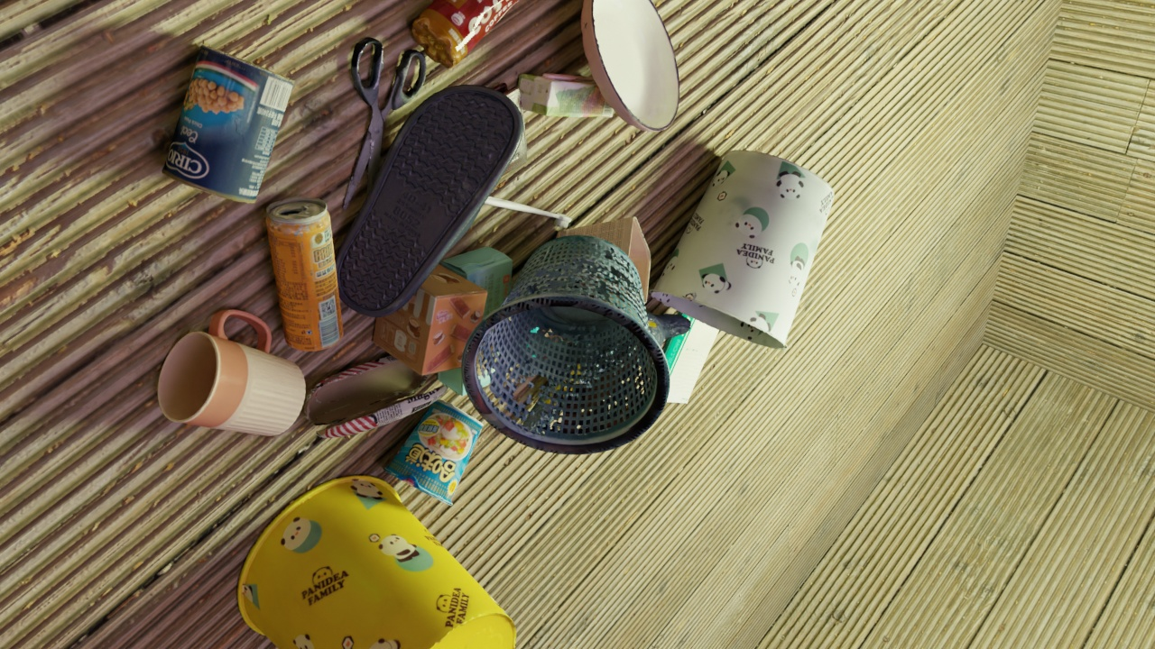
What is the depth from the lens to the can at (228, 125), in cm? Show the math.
Edge pixels: (247, 62), (205, 191)
True size across the view: about 11.2 cm
Apparent size = sqrt((247 - 205)^2 + (191 - 62)^2) = 136 px
Focal length: about 830 px
Distance = focal length * true size / apparent size = 830 * 11.2 / 136 = 68.4 cm
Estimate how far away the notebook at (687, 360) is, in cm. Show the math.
Edge pixels: (703, 322), (667, 402)
True size across the view: about 15.9 cm
Apparent size = sqrt((703 - 667)^2 + (402 - 322)^2) = 88 px
Distance = focal length * true size / apparent size = 830 * 15.9 / 88 = 150.0 cm
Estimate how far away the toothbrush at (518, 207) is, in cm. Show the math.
Edge pixels: (484, 203), (570, 224)
True size across the view: about 11.0 cm
Apparent size = sqrt((570 - 484)^2 + (224 - 203)^2) = 89 px
Distance = focal length * true size / apparent size = 830 * 11.0 / 89 = 102.6 cm
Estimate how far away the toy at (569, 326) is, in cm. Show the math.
Edge pixels: (524, 423), (691, 320)
True size across the view: about 29.7 cm
Apparent size = sqrt((691 - 524)^2 + (423 - 320)^2) = 196 px
Distance = focal length * true size / apparent size = 830 * 29.7 / 196 = 125.8 cm
